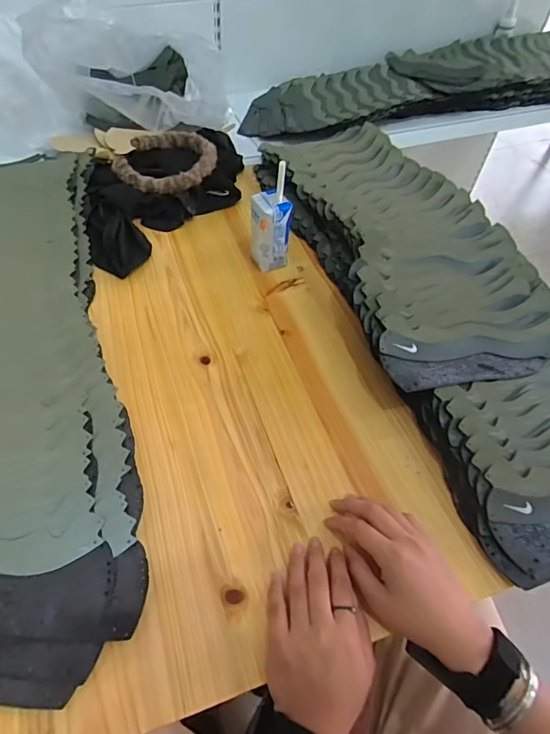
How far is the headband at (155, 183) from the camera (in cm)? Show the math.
Edge pixels: (111, 162), (217, 162)
True span ≈ 17.7 cm
Span in the image = 217 − 111 = 106 px
Focal length ≈ 440 px
Distance = focal length × true span / span in the image = 440 × 17.7 / 106 = 73.5 cm
